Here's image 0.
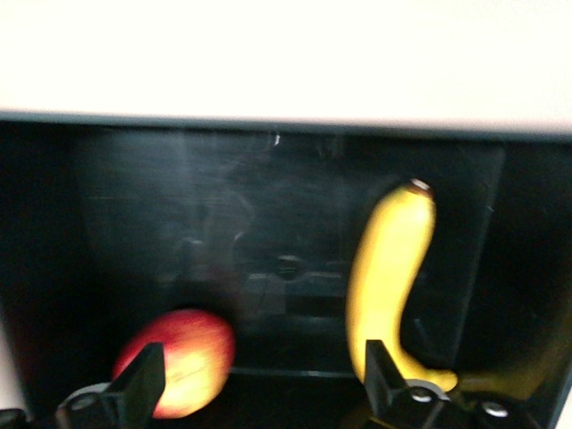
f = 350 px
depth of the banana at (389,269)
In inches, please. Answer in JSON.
{"estimate_in": 10}

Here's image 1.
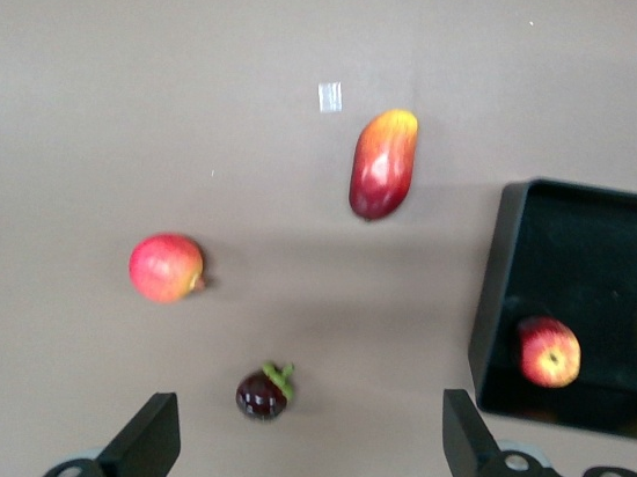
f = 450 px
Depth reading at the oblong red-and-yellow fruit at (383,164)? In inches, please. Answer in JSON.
{"estimate_in": 18}

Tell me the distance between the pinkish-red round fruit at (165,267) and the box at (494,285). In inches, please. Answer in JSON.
{"estimate_in": 14}

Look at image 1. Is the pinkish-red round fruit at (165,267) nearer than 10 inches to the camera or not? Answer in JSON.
{"estimate": false}

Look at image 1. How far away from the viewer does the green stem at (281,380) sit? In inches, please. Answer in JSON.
{"estimate_in": 21}

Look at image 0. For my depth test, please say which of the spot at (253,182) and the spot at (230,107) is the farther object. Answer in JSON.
{"estimate": "spot at (253,182)"}

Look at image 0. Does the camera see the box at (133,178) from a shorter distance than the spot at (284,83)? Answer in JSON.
{"estimate": false}

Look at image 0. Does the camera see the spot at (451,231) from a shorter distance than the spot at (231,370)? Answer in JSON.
{"estimate": true}

